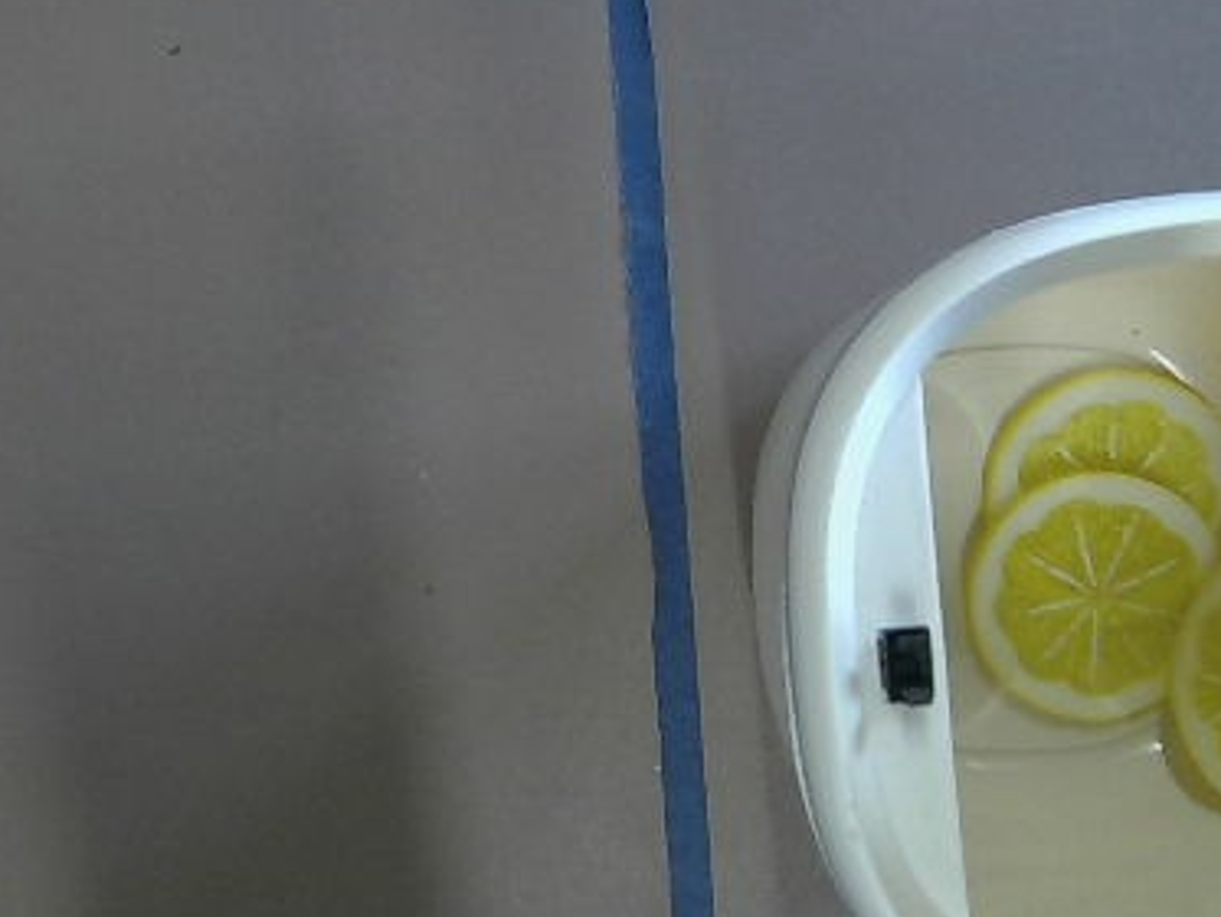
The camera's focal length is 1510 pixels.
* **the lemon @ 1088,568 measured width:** 2.0 in
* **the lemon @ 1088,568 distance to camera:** 13.9 in
